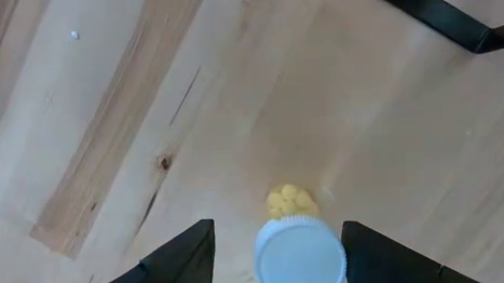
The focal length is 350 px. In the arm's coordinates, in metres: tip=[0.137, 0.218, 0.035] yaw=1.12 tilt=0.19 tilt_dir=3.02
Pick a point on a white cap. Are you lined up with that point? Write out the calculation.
White cap: at (299, 250)
Where the gripper would land: (285, 237)
Gap right in the picture ~ 0.004 m
Gap up in the picture ~ 0.002 m
Picture right, in the arm's axes = (cos(yaw), sin(yaw)) = (cos(1.12), sin(1.12)) = (0.436, 0.900)
Picture up, in the arm's axes = (-sin(yaw), cos(yaw)) = (-0.900, 0.436)
Move = gap right * picture right + gap up * picture up = 0.004 * (0.436, 0.900) + 0.002 * (-0.900, 0.436) = (0.000, 0.004) m
Target = tip + move = (0.137, 0.218) + (0.000, 0.004) = (0.137, 0.222) m
Distance to move = sqrt(0.000**2 + 0.004**2) = 0.004 m
Lined up (within 0.02 m)? 0.004 < 0.02, so yes
